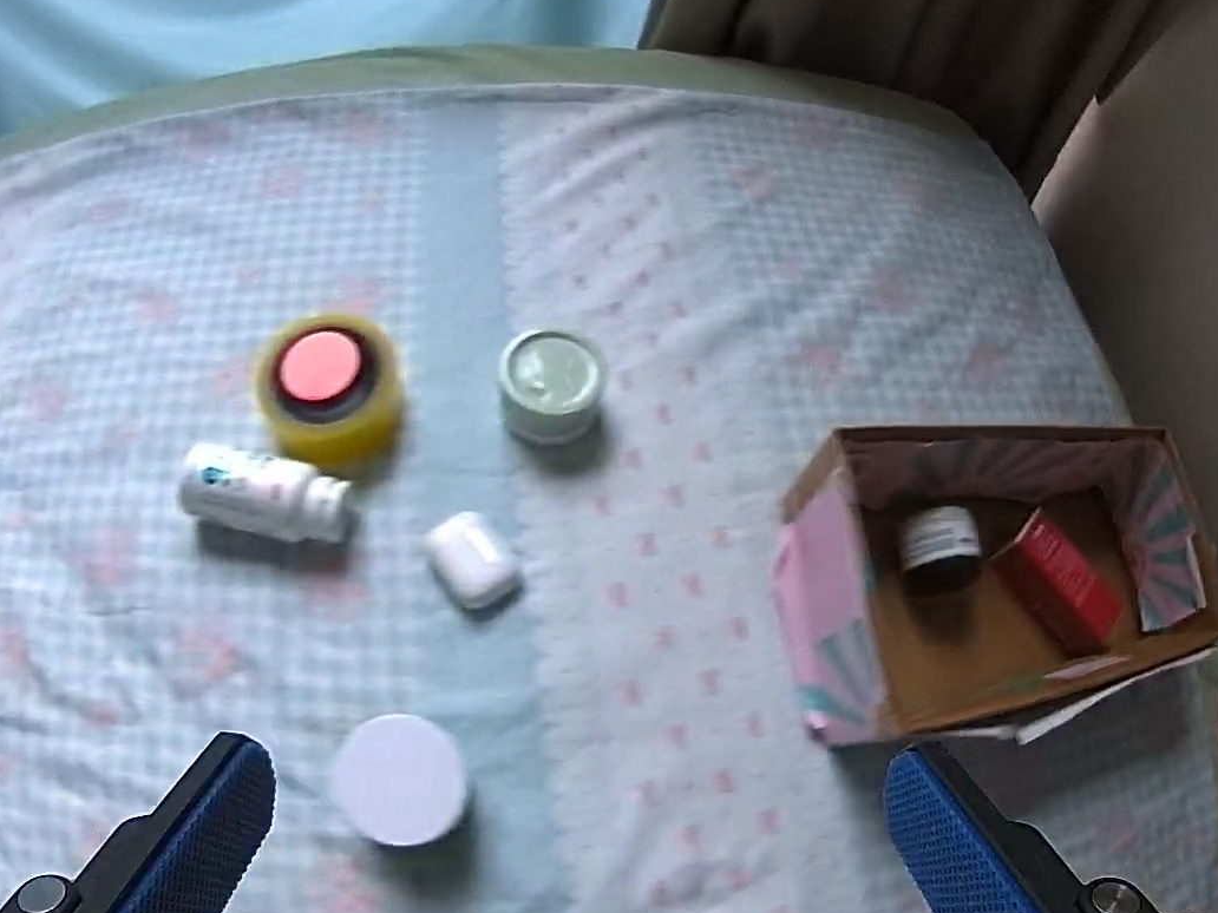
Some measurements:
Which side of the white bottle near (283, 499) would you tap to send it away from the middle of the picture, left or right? right
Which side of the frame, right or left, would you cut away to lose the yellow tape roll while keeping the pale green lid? left
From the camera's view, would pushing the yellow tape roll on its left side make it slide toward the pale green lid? yes
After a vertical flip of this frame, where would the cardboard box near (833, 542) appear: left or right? right
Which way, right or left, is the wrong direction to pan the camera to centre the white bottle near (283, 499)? right
